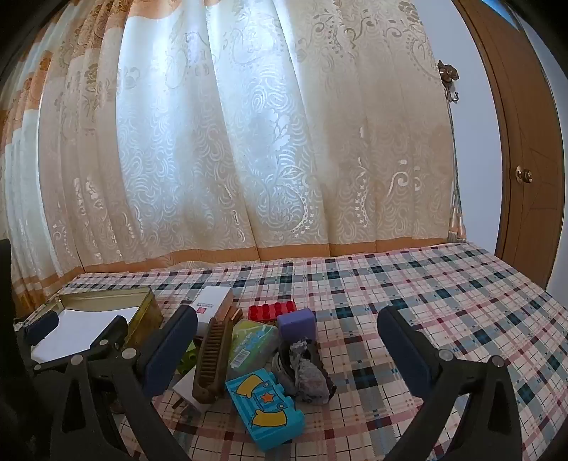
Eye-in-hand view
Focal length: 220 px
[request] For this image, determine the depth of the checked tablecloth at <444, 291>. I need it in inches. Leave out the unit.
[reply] 10.9
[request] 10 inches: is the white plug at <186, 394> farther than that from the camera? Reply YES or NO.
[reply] NO
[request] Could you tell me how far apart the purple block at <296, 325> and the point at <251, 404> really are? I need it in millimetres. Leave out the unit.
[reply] 102
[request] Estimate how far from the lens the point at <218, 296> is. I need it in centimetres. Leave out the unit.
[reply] 27.0
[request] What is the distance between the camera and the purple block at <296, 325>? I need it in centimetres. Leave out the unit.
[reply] 22.2
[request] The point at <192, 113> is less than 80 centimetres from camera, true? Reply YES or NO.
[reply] YES
